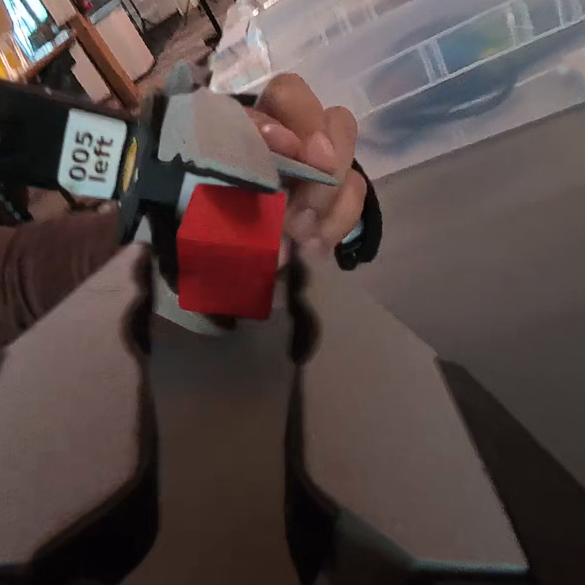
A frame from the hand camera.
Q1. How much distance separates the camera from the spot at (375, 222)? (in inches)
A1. about 10.7in

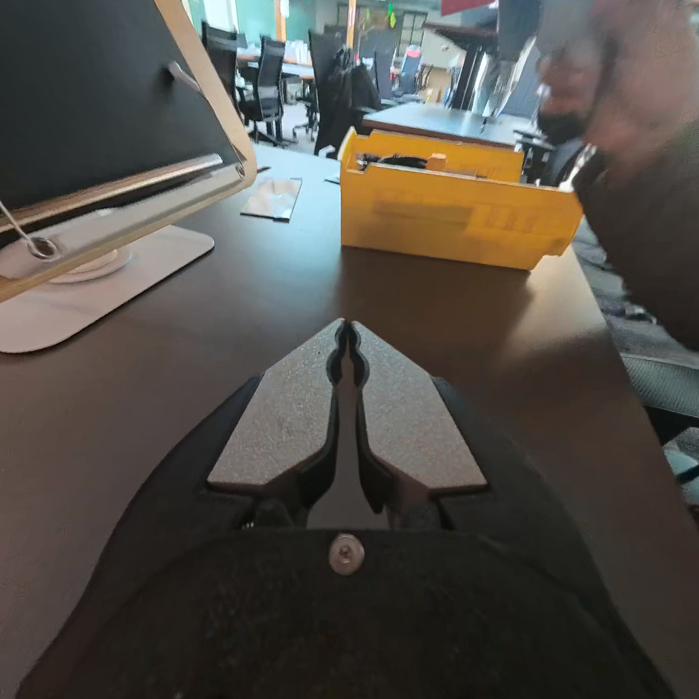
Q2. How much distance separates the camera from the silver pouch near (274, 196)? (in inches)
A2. about 19.6in

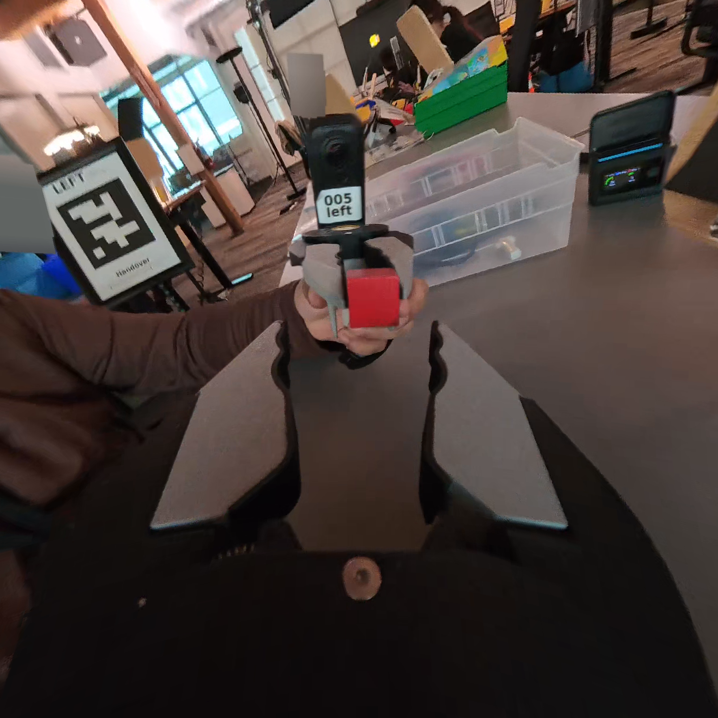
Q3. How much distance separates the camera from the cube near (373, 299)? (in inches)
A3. about 6.2in

